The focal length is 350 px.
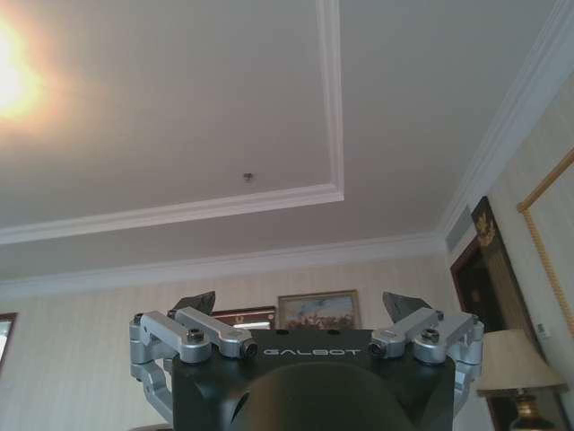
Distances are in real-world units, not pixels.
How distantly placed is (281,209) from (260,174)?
1.339 feet

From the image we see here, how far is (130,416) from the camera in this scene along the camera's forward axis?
3378mm

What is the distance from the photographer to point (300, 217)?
125.79 inches

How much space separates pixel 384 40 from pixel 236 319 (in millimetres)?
2831

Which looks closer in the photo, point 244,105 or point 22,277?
point 244,105

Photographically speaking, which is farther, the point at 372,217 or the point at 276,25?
the point at 372,217

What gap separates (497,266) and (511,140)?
0.880 metres

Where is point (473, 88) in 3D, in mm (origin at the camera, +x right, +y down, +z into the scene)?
(1063, -717, 1941)

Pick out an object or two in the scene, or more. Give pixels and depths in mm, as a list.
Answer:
- ceiling [179,109]: 2110 mm

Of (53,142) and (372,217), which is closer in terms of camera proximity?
(53,142)

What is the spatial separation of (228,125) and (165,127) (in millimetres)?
401

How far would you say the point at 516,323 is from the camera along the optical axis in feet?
7.443

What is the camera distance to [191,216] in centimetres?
307.9

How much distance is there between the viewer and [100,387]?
353.9cm

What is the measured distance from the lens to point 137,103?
80.93 inches

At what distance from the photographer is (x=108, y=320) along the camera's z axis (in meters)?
3.856

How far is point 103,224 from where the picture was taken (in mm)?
3180

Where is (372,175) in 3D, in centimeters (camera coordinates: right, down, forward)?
(68.2, -31.5, 266.0)
